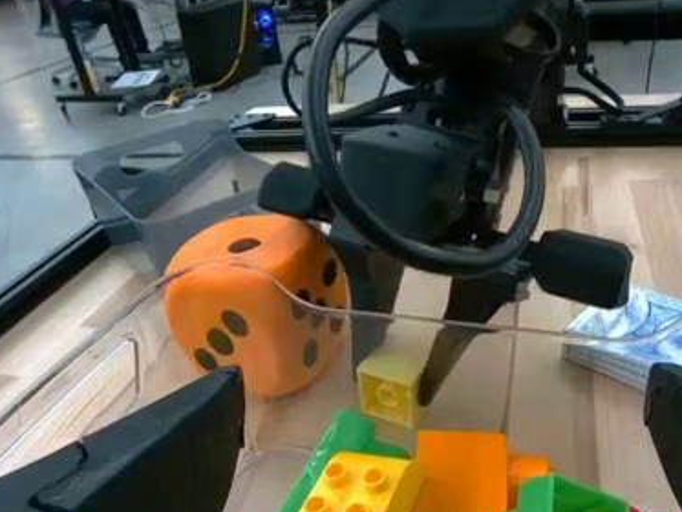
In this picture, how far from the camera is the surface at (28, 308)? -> 46.9 cm
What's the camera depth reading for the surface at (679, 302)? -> 33.2 cm
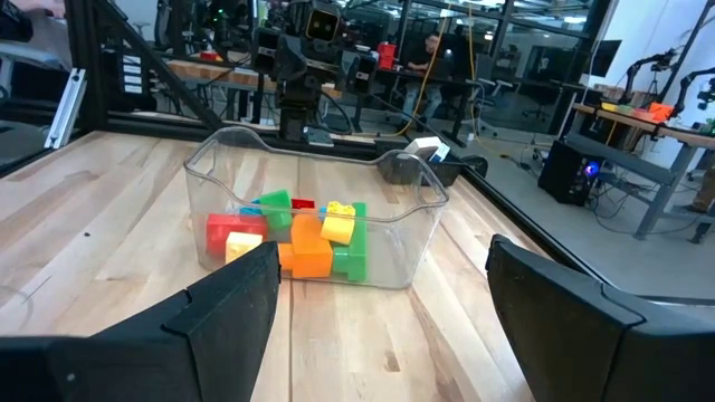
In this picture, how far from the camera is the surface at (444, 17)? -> 412.8 cm
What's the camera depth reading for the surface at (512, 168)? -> 396.4 cm
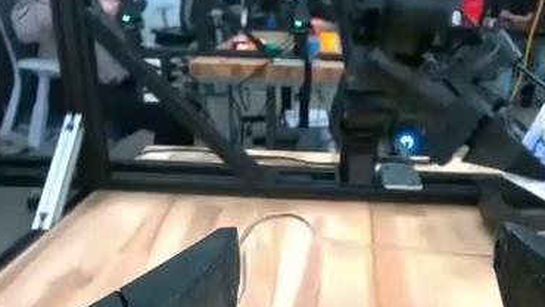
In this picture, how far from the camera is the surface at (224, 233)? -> 10.2 cm
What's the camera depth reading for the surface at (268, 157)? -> 78.3 cm
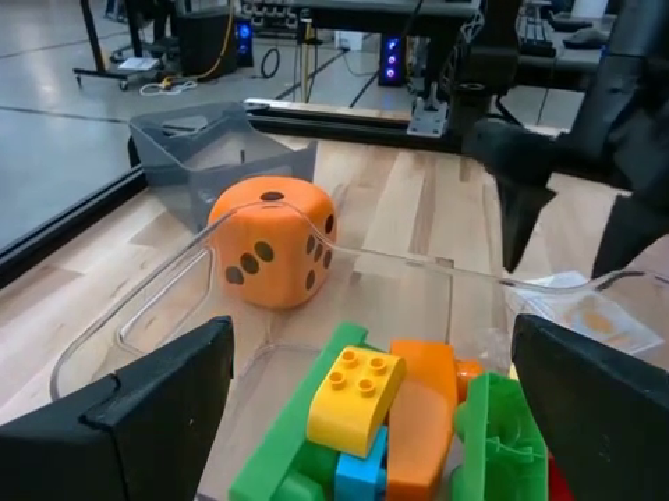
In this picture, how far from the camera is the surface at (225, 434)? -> 25.9 cm
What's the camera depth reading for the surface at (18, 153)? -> 280.5 cm
